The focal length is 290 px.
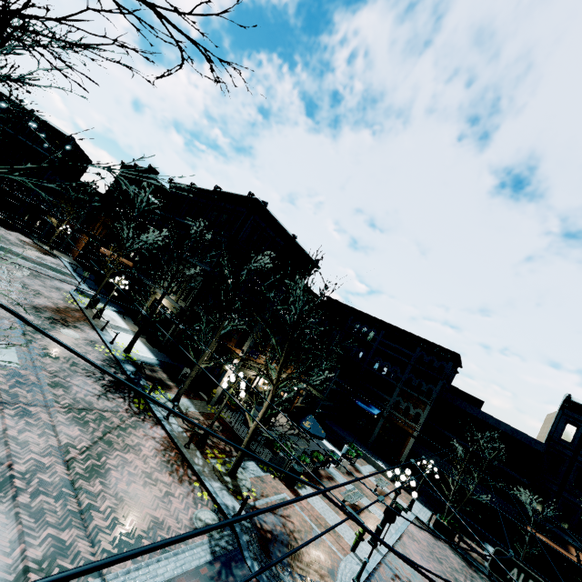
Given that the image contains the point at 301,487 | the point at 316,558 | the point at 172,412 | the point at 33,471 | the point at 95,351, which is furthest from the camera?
the point at 95,351

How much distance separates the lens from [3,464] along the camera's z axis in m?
7.48

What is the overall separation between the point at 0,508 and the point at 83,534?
6.07 ft

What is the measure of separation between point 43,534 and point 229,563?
4878 millimetres

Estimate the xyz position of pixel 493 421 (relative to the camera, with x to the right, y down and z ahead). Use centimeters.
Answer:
(1793, 1156, 2578)

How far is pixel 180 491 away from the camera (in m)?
10.0

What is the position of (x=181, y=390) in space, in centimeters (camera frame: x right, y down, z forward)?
(-591, 537, 1570)

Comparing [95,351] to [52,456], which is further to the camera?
[95,351]

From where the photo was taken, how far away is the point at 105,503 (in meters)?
8.02

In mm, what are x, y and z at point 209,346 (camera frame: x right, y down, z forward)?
(-4527, 3111, 16188)

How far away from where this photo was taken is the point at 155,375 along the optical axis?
1791 cm

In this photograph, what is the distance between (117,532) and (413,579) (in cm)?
1291

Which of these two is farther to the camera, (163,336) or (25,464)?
(163,336)

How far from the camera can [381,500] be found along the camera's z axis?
14.9ft

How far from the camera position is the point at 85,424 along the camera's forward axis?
10.6 m

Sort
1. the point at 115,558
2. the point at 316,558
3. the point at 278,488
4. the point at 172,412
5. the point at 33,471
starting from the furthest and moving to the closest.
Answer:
the point at 278,488 > the point at 316,558 > the point at 33,471 > the point at 172,412 > the point at 115,558

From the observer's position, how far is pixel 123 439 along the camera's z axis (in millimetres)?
10898

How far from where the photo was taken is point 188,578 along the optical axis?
7.34 m

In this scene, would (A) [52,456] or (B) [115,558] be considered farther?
(A) [52,456]

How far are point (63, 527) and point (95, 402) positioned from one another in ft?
19.8

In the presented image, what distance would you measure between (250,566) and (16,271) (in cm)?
2568

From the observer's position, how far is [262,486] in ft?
42.1

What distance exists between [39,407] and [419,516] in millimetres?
23351
